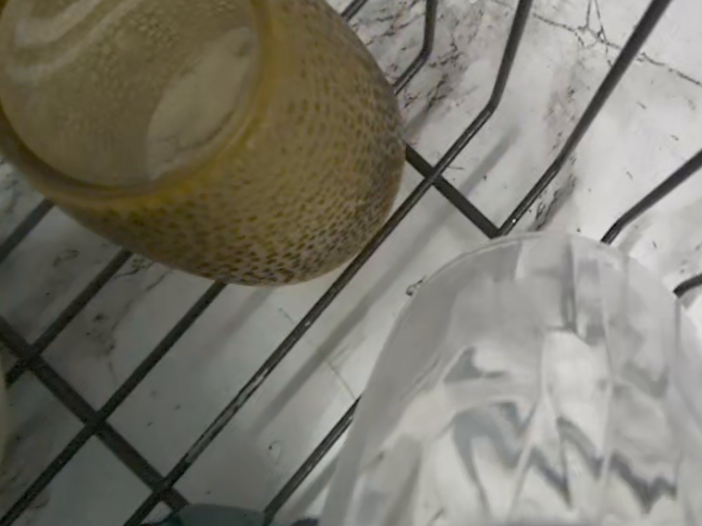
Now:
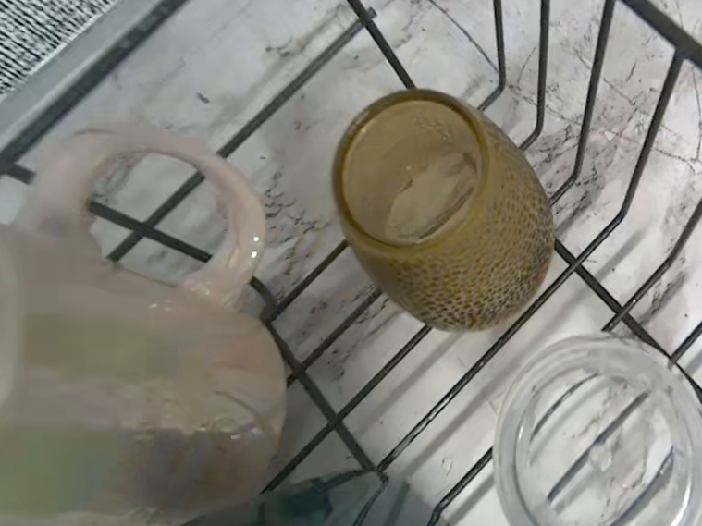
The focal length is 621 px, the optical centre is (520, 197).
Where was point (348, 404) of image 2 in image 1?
[117, 392]
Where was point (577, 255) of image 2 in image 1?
[436, 162]
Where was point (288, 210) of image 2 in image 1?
out of view
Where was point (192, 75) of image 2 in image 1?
out of view
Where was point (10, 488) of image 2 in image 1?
out of view
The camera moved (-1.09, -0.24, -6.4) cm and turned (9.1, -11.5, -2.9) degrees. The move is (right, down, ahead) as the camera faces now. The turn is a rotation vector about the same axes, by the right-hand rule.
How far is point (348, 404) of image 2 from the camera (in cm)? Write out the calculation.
In image 1: (117, 392)
Lens distortion: small, but non-square pixels can throw off triangulation
Estimated depth ≈ 24.9 cm
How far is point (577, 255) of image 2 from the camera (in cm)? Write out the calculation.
In image 1: (436, 162)
Lens distortion: small
Without the rotation = (436, 162) rotated by (-9.1, 11.5, 2.9) degrees = (561, 260)
Parallax in x = 561 - 577 = -16 px
Pixels from centre = 561 - 520 = 41 px
Depth = (focal length × move right - pixels from centre × move ahead) / parallax = (621 × (-1.09) - 41 × (-6.4)) / (-16) = (-676.89 - (-262.4)) / (-16) = -414.49 / (-16) = 25.9 cm
